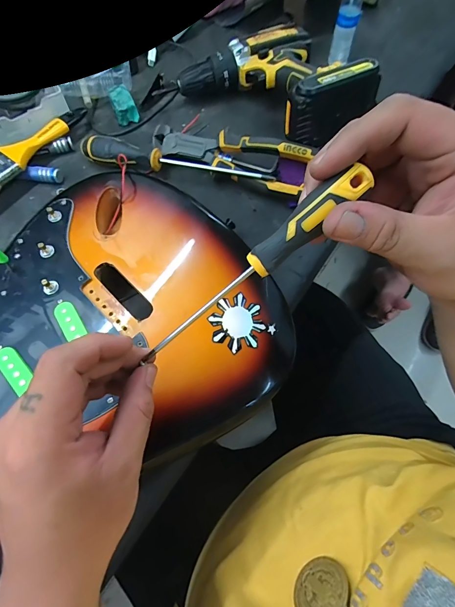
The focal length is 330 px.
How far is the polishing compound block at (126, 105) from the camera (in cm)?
46.9
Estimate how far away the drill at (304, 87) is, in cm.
42.7
